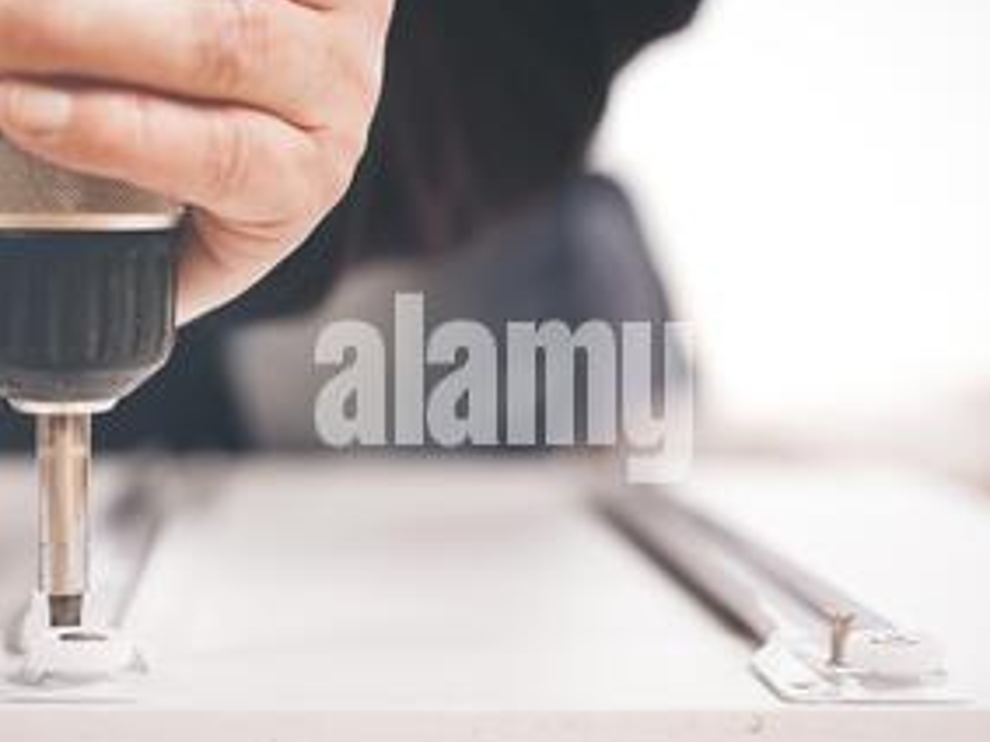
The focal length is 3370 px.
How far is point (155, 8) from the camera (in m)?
0.628
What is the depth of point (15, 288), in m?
0.631
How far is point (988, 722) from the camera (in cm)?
62.7
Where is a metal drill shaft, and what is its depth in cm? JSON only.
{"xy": [64, 512], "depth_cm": 65.7}
